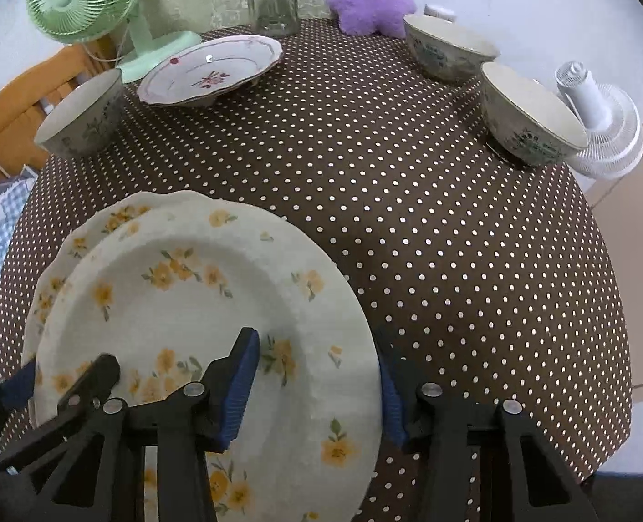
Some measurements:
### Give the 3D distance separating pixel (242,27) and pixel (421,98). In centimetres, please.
36.6 cm.

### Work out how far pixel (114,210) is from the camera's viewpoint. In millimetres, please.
152 mm.

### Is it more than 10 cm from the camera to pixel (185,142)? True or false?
True.

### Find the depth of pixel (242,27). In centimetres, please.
36.5 cm.

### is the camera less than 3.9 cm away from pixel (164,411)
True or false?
False.

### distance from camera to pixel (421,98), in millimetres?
259 mm.

